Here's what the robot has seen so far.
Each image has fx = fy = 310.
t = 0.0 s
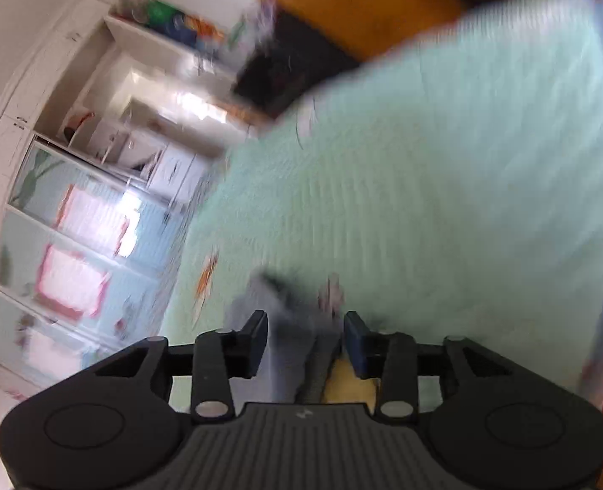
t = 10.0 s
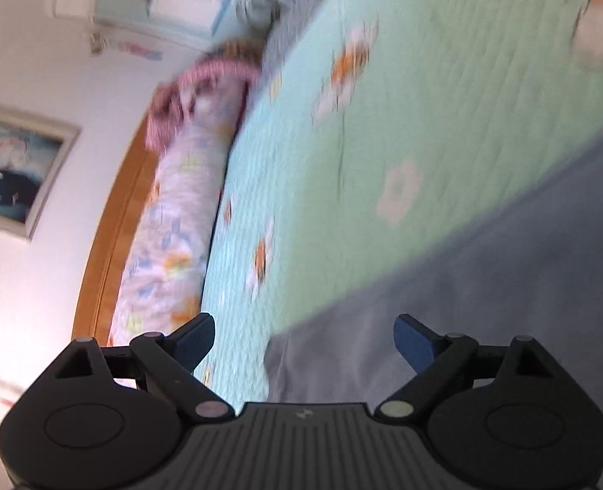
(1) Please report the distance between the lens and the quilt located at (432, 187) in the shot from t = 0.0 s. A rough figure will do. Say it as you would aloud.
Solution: one hundred eighty-three millimetres
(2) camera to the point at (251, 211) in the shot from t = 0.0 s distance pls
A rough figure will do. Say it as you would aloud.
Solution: five hundred ten millimetres
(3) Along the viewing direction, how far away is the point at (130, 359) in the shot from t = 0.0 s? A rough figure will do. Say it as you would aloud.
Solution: eighty millimetres
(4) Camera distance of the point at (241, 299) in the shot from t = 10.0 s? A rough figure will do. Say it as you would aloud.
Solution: five hundred seventy-three millimetres
